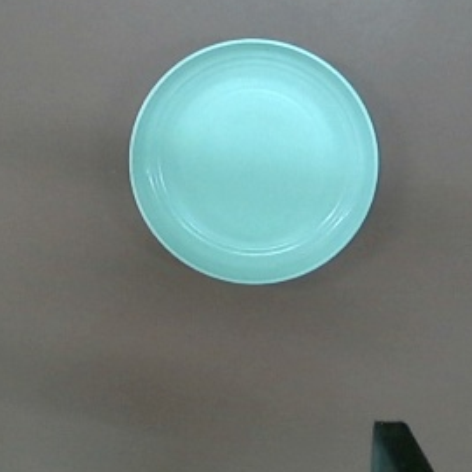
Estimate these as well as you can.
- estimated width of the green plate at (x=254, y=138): 20 centimeters
